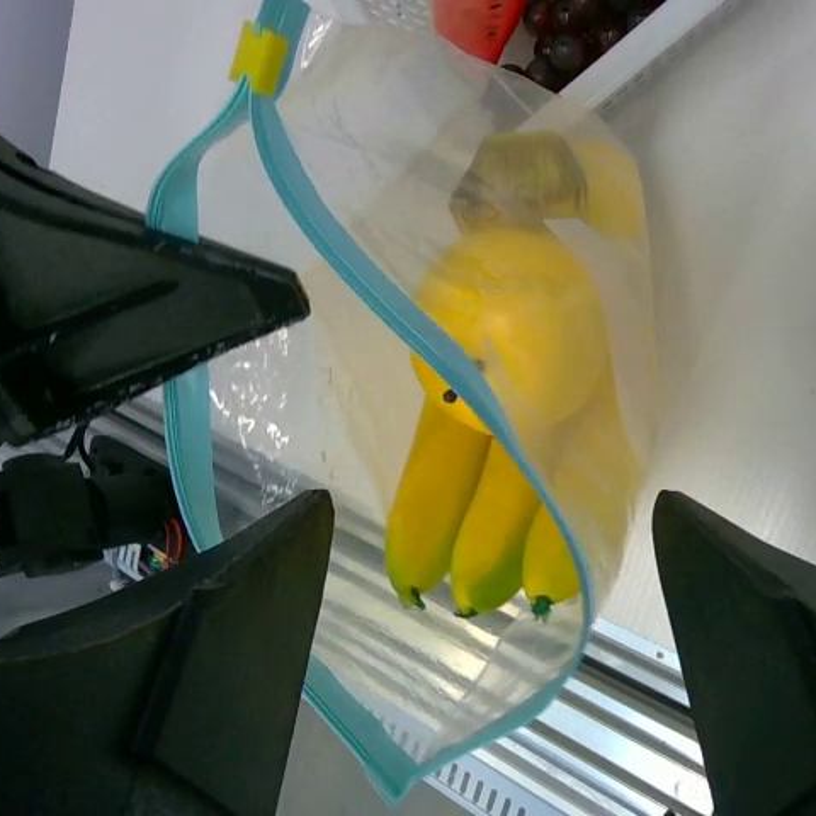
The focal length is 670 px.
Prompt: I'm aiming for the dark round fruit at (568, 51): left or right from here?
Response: Right.

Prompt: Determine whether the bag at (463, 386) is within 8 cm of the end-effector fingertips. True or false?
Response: True.

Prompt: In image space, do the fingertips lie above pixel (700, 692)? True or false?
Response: True.

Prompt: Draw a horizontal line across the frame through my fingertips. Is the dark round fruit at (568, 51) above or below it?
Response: In the frame, the dark round fruit at (568, 51) is above the fingertips.

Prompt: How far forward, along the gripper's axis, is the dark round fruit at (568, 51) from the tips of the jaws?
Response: 30.0 cm more.

